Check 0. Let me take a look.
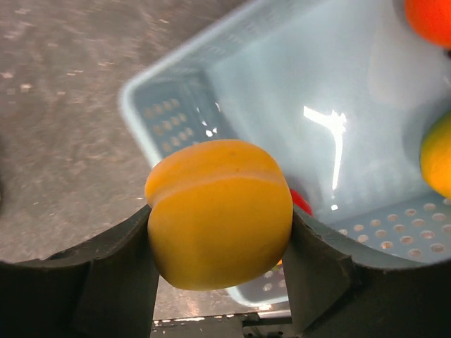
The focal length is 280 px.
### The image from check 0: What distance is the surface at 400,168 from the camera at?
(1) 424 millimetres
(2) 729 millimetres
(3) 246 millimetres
3

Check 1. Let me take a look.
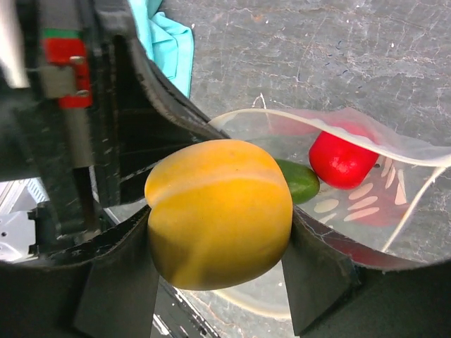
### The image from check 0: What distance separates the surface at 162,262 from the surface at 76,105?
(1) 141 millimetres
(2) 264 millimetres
2

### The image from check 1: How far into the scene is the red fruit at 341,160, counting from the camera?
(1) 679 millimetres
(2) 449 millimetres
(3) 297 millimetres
3

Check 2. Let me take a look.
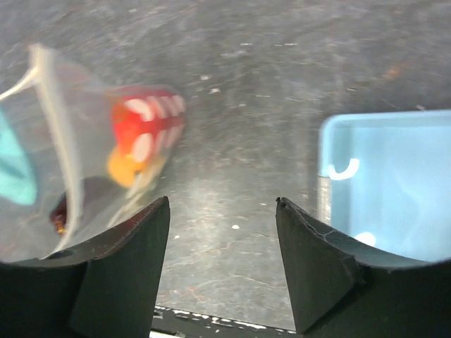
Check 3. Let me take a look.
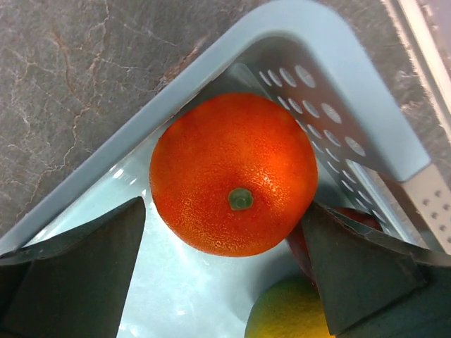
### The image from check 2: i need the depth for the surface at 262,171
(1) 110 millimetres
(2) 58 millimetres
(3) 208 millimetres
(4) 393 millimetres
4

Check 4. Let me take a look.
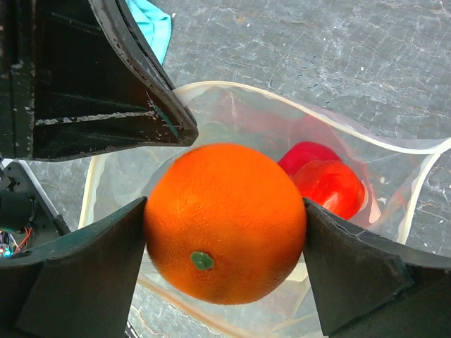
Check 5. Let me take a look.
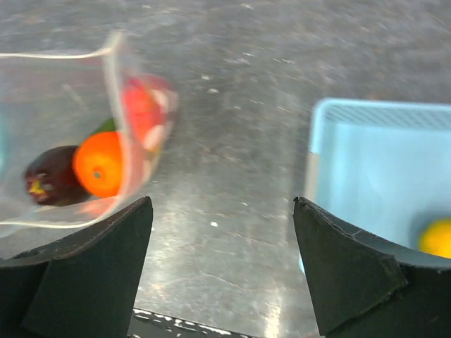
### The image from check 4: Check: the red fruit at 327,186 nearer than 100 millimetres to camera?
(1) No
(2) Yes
1

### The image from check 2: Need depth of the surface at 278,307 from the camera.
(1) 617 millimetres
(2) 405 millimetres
2

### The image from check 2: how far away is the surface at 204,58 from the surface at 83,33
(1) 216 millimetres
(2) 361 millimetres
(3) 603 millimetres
1

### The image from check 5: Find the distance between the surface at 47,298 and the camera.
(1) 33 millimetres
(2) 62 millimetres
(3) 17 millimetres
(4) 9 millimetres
2

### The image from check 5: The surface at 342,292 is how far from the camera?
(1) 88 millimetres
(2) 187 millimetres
1

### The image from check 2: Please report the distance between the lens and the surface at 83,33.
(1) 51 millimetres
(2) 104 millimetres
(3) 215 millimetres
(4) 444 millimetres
4

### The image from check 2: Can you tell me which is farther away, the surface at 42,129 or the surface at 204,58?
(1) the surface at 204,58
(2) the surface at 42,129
2

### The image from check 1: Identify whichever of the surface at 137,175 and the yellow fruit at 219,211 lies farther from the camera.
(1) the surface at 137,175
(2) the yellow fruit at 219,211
1

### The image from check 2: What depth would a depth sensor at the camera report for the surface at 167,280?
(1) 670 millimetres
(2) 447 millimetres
2

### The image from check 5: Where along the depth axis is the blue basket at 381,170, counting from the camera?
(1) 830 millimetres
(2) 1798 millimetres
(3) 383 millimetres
3

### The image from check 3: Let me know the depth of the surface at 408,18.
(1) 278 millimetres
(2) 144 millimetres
2

